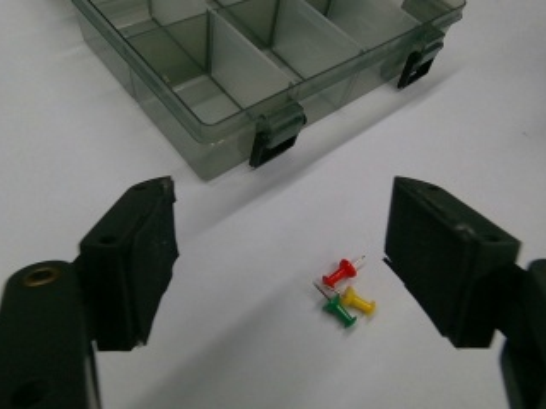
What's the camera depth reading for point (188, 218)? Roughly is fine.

167 mm

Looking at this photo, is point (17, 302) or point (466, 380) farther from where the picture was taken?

point (466, 380)

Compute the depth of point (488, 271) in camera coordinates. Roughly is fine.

74 mm

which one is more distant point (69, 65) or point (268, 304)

point (69, 65)

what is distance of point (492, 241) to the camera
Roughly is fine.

74 mm

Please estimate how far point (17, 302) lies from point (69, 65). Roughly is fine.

187 mm

